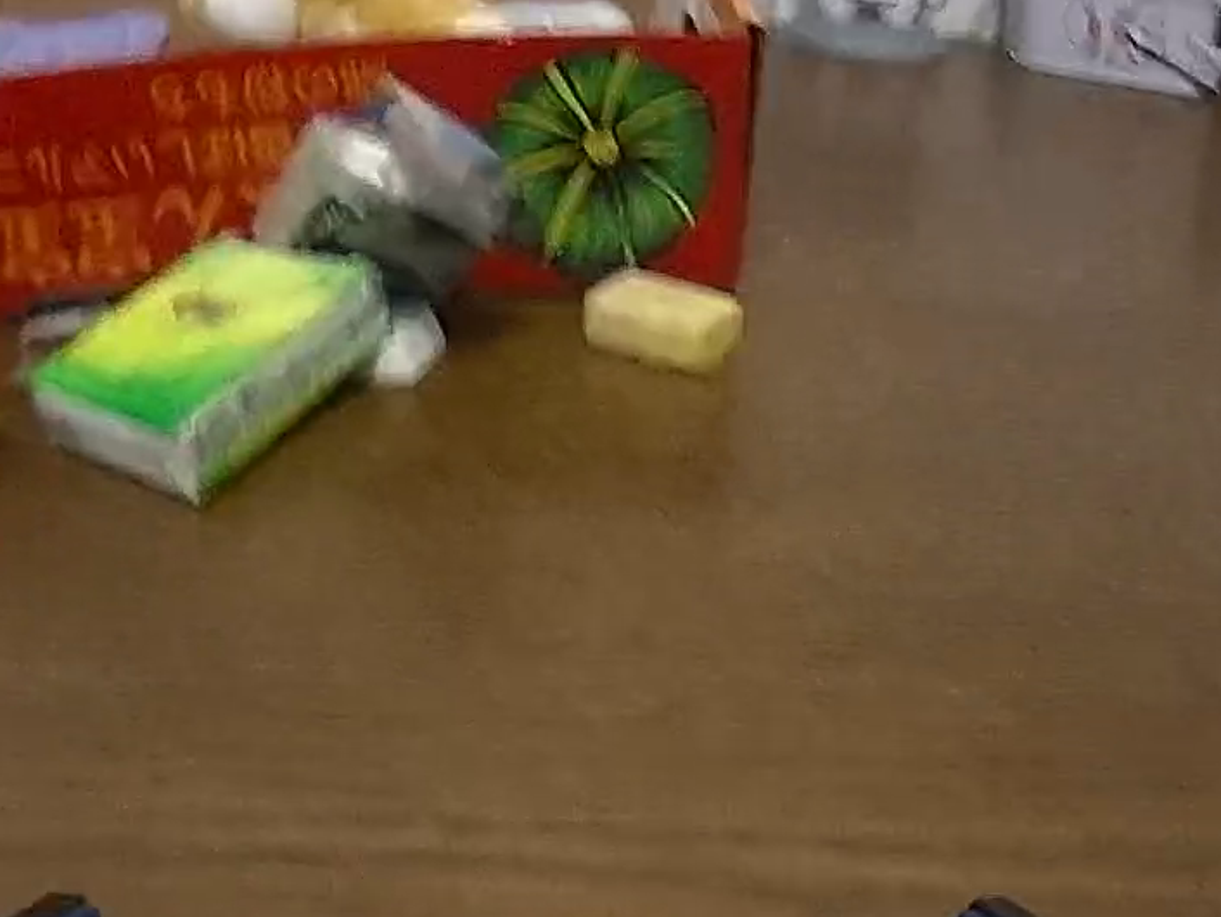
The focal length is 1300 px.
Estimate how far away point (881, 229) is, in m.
0.372
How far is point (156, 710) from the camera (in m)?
0.205
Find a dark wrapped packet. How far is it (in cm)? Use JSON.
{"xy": [384, 187], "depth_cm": 25.1}
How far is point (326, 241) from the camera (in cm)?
27.8
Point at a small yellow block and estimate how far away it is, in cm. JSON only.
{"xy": [664, 319], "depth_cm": 29.1}
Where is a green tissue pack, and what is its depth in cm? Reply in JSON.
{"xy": [220, 360], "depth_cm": 25.7}
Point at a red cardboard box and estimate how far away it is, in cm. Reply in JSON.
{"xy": [9, 187], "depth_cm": 30.3}
